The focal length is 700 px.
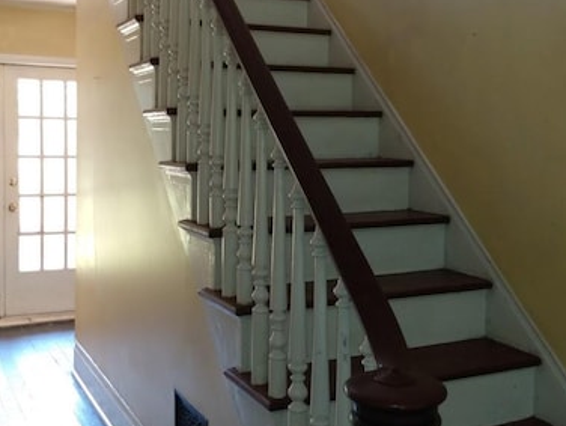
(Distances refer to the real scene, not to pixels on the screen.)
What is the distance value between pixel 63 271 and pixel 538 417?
449 centimetres

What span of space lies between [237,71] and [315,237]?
0.68m

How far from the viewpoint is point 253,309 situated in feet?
6.36

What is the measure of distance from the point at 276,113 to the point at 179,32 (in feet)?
2.86

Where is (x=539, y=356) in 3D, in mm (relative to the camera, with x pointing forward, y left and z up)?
(2165, -792, -440)

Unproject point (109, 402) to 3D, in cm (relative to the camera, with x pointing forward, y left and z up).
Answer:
(357, 88, -96)

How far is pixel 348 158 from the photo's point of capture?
282 cm

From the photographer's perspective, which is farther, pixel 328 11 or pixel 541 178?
pixel 328 11

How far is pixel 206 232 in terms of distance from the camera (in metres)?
2.16

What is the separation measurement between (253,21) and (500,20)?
133 centimetres

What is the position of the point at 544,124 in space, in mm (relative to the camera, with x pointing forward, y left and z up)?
(2110, -796, 271)

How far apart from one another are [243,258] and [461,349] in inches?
31.7

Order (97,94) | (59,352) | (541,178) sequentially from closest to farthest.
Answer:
(541,178) < (97,94) < (59,352)

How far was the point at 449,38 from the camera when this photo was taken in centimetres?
250

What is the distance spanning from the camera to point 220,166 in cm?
216

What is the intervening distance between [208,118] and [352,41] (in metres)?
1.15

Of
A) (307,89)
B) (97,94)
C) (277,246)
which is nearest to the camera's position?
(277,246)

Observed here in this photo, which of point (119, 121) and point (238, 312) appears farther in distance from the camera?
point (119, 121)

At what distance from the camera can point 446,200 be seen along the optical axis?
2.55m

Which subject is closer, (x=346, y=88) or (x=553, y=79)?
(x=553, y=79)

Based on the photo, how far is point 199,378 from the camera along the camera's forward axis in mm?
2421

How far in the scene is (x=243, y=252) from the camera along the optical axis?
199 centimetres

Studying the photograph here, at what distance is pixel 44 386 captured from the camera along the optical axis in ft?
13.5
